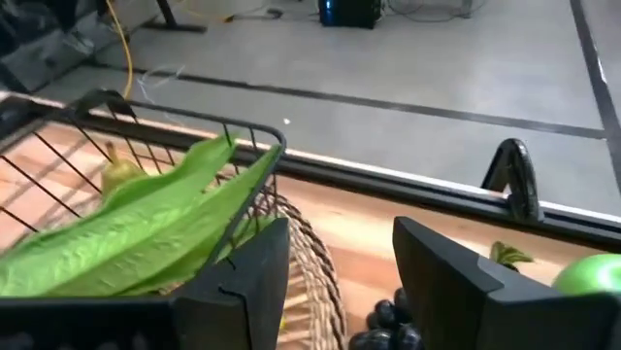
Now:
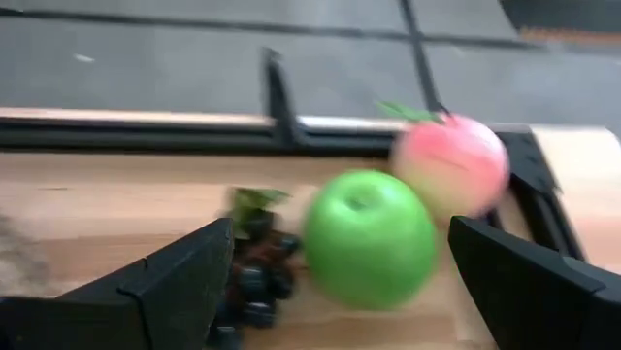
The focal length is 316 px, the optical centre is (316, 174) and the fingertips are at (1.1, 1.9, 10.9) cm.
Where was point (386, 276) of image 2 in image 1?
out of view
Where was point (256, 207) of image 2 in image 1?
[506, 262]
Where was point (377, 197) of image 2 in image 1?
out of view
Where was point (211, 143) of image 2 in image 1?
[448, 202]
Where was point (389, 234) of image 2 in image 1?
out of view
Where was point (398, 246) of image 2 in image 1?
out of view
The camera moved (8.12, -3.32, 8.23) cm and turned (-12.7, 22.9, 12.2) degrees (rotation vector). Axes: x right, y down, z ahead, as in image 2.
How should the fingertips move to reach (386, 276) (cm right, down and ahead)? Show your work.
Same point in image 1: out of view, so can't triangulate
Estimated depth ≈ 17.0 cm
Right of the camera = (x - centre x) × depth / focal length = (386 - 316) × 17.0 / 316 = 3.8 cm
Down from the camera = (y - centre y) × depth / focal length = (276 - 174) × 17.0 / 316 = 5.5 cm
From the fingertips = (right, down, depth) - fingertips = (3.8, 5.5, 17.0) - (1.1, 1.9, 10.9) = (2.7, 3.6, 6.1) cm
Would the fingertips close on that exact spot? no
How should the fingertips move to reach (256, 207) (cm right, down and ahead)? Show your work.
Same point in image 1: (506, 262)
Lens distortion: small
With the camera's turn undone = (506, 262) rotated by (12.7, -22.9, -12.2) degrees = (364, 160)
Shift in x = 364 - 256 = 108 px
Pixels from centre = 364 - 316 = 48 px
Depth = (focal length × move right - pixels from centre × move ahead) / shift = (316 × 8.12 - 48 × 8.23) / 108 = (2565.92 - 395.04) / 108 = 2170.88 / 108 = 20.1 cm
Right of the camera = (x - centre x) × depth / focal length = (256 - 316) × 20.1 / 316 = -3.8 cm
Down from the camera = (y - centre y) × depth / focal length = (207 - 174) × 20.1 / 316 = 2.1 cm
From the fingertips = (right, down, depth) - fingertips = (-3.8, 2.1, 20.1) - (1.1, 1.9, 10.9) = (-4.9, 0.2, 9.2) cm
Would the fingertips close on that exact spot? no
